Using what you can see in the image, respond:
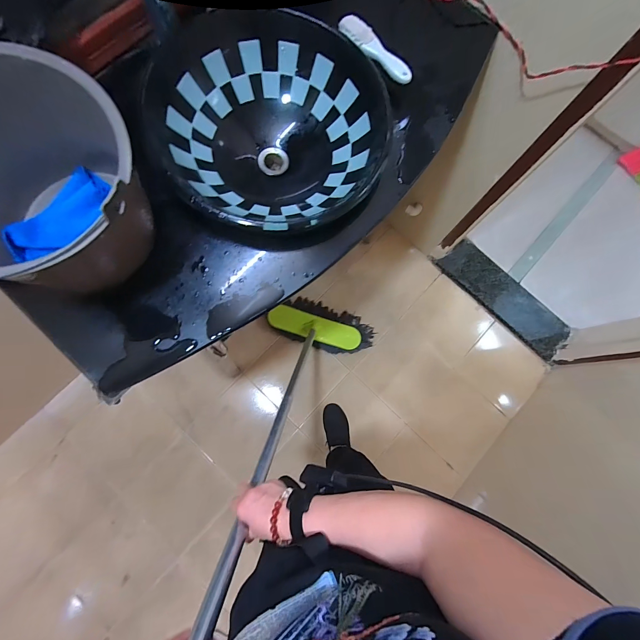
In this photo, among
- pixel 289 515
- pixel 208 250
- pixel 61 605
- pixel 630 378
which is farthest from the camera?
pixel 61 605

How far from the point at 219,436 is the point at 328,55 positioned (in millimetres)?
1192

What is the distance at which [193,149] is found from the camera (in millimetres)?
587

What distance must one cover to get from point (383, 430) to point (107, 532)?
1.03m

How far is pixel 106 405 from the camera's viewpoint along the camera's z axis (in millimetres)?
1193

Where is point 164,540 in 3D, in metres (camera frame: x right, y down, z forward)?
(-0.536, 0.769, 1.076)

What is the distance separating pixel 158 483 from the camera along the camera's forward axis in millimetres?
1130

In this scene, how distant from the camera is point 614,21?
508mm

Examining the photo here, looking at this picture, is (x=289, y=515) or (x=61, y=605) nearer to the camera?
(x=289, y=515)

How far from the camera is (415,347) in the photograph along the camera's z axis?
4.399ft

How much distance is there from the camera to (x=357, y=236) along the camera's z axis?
549 millimetres

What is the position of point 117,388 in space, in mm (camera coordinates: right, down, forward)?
(-309, 106, 481)

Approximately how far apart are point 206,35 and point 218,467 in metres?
1.24

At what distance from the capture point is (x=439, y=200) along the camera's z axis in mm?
1092

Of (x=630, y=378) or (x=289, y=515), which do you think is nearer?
(x=289, y=515)

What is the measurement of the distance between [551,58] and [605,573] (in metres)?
0.95

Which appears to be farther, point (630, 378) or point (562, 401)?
point (562, 401)

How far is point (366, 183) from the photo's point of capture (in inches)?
21.29

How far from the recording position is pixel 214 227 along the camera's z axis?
52.7 centimetres

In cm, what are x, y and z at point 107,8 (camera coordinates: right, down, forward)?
(-33.8, -49.4, 52.2)

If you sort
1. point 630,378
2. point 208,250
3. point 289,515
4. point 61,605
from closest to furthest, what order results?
point 289,515 → point 208,250 → point 630,378 → point 61,605

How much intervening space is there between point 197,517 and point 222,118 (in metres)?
1.23

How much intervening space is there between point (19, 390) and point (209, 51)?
5.808 feet
